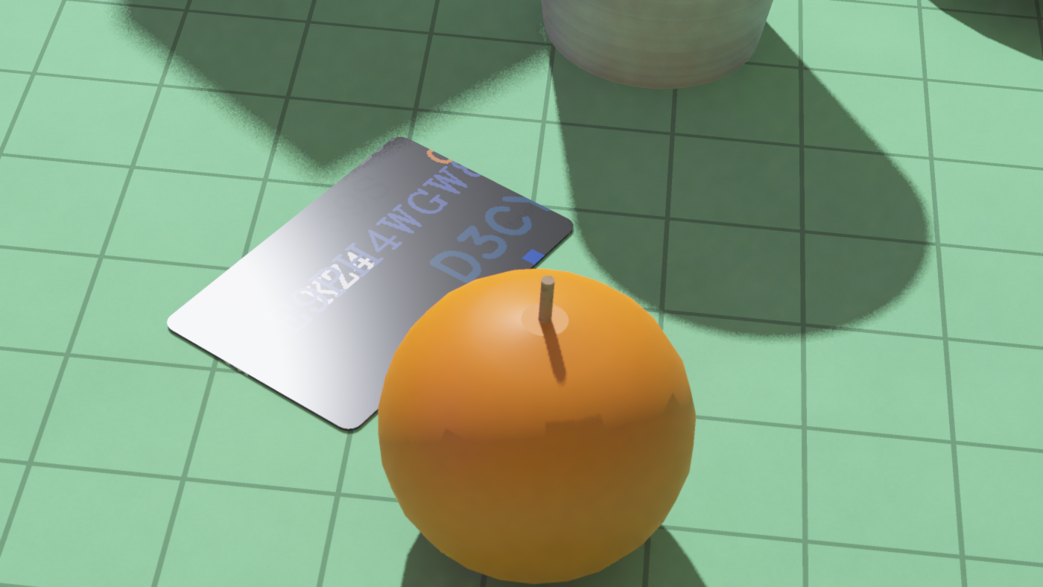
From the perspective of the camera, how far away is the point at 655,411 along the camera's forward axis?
1.328 feet

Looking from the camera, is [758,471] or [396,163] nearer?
[758,471]

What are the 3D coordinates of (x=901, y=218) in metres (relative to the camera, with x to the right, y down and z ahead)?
(0.092, -0.018, 0.521)

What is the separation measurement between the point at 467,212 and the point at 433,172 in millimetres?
17

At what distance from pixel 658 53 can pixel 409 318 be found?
10.6 centimetres

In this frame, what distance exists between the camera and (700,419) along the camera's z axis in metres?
0.47

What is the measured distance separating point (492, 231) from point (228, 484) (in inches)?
3.84

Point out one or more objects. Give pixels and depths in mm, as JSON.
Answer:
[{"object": "card", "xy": [363, 276], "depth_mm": 496}]

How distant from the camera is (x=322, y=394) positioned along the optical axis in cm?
46.8

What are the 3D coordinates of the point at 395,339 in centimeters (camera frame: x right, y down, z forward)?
(-2.8, 1.0, 48.1)

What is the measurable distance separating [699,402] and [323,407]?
82 millimetres

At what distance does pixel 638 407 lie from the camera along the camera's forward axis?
1.320 ft

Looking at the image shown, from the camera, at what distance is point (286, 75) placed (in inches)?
21.66

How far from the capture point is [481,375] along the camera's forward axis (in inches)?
15.75

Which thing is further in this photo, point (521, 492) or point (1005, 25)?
point (1005, 25)

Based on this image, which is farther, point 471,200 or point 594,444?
point 471,200

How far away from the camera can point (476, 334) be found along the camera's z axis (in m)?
0.41

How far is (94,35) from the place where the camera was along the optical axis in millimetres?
558
